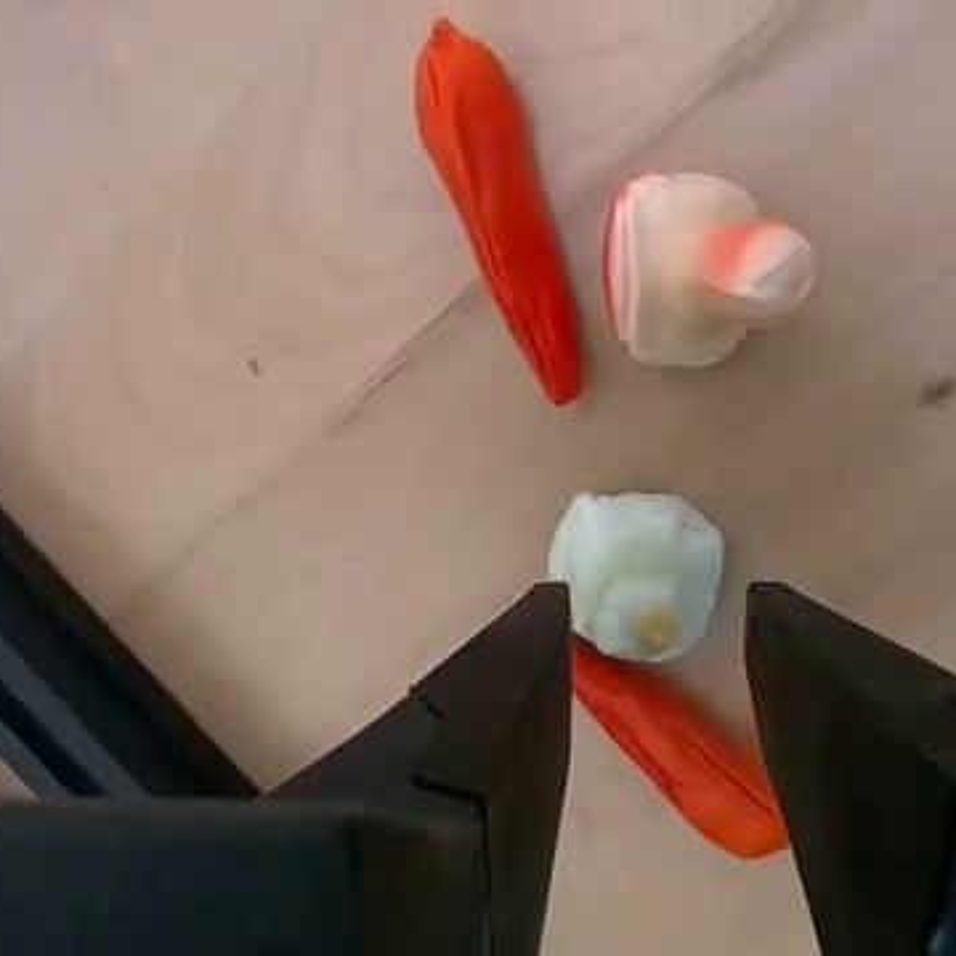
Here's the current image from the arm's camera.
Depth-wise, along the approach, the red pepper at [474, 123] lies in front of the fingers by 0.040 meters.
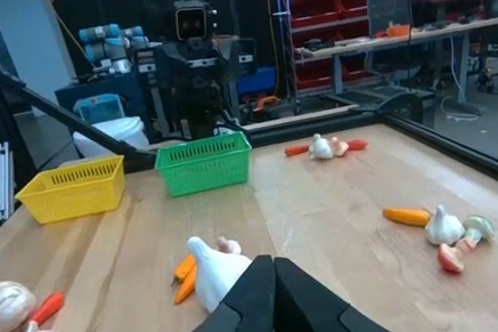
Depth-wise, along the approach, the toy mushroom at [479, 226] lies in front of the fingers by 0.231 meters.
